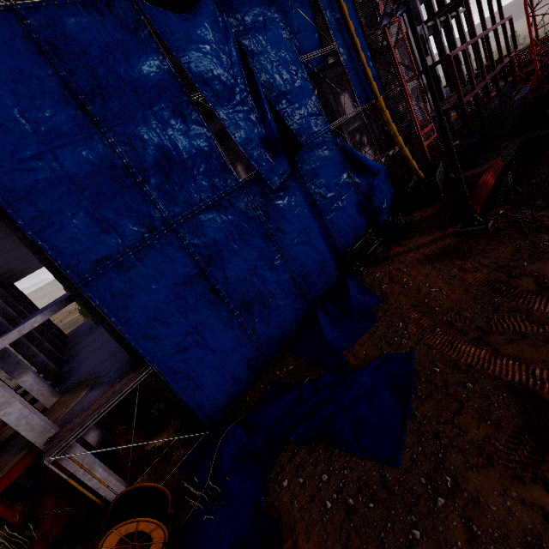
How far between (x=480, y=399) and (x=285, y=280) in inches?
363

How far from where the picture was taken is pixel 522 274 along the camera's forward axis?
406 inches

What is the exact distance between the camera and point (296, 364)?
1270 centimetres

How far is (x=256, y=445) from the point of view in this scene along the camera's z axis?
982cm

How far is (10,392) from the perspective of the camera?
9727 millimetres

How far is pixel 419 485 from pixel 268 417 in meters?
5.59

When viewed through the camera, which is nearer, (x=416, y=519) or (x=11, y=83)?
(x=416, y=519)

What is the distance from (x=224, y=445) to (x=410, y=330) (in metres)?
8.38

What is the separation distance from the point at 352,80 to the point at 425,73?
8153 mm

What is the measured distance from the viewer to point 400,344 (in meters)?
10.5

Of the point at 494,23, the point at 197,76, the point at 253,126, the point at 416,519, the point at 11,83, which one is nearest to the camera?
the point at 416,519

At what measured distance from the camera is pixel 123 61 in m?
10.3

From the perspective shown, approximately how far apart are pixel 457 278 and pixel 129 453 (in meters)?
16.7

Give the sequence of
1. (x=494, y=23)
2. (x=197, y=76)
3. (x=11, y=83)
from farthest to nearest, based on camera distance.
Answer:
1. (x=494, y=23)
2. (x=197, y=76)
3. (x=11, y=83)

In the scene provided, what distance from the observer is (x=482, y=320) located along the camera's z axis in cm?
955

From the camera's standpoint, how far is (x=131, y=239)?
33.9ft

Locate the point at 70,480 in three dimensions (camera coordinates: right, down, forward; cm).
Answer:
(-673, 681, 906)

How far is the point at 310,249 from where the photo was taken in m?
15.7

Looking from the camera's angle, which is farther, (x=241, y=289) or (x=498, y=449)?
(x=241, y=289)

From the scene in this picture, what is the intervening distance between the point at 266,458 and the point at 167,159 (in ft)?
38.7

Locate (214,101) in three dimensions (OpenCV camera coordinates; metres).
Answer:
(-2.68, -7.66, 12.16)

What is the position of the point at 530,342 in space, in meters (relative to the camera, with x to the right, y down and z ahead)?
(7.62, 2.03, 8.16)

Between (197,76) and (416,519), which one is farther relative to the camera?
(197,76)
